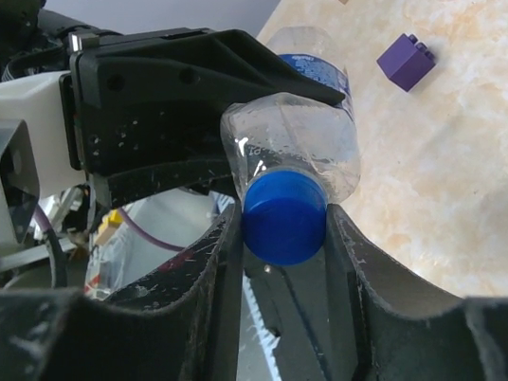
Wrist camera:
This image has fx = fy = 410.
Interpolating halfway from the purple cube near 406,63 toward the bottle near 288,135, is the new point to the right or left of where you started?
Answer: Left
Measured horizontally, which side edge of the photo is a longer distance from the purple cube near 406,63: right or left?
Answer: Left
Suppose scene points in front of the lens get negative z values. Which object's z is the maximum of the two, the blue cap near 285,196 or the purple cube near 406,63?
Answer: The blue cap
